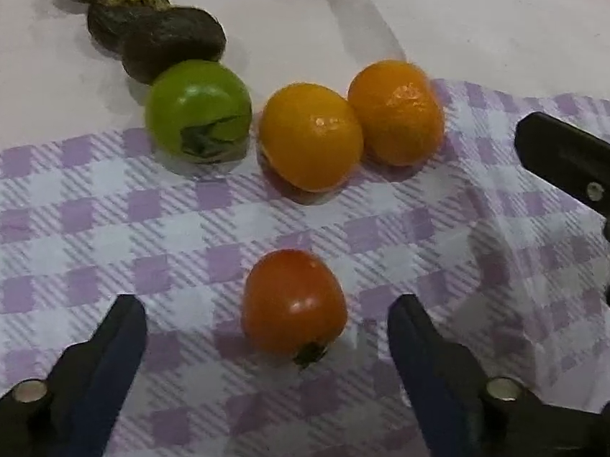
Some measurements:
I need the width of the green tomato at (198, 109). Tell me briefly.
Best guess: 3.6 centimetres.
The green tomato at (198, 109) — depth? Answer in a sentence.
That's 14.0 centimetres.
